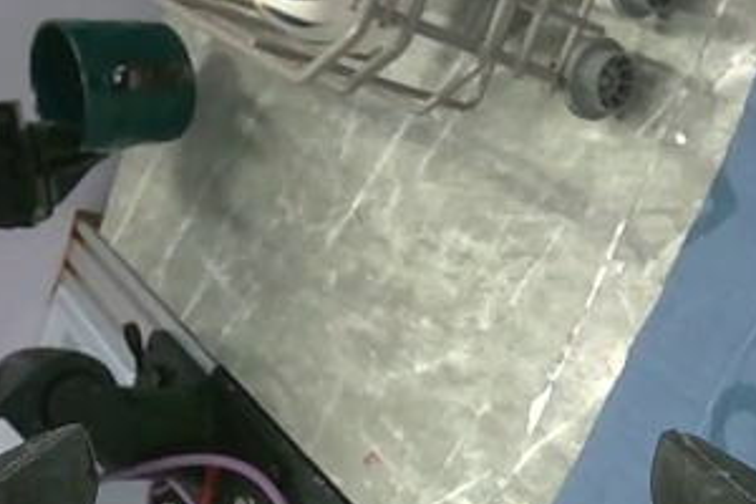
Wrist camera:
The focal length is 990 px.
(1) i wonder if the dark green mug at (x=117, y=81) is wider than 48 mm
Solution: yes
